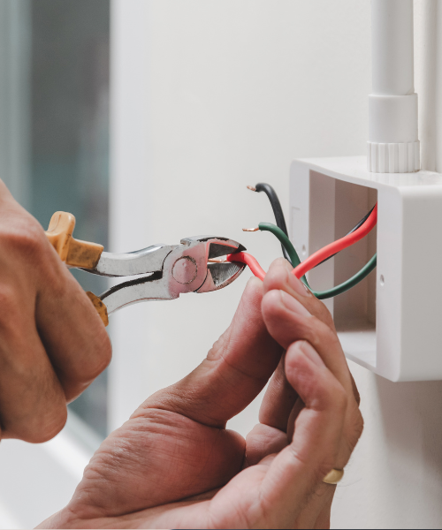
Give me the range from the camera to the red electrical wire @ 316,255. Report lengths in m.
0.393m

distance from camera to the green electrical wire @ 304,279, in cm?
42.0cm

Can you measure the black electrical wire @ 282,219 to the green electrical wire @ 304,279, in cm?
4.0cm

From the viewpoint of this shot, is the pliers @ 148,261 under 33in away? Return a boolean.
true

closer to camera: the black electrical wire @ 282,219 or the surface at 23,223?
the surface at 23,223

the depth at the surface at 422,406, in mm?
421mm

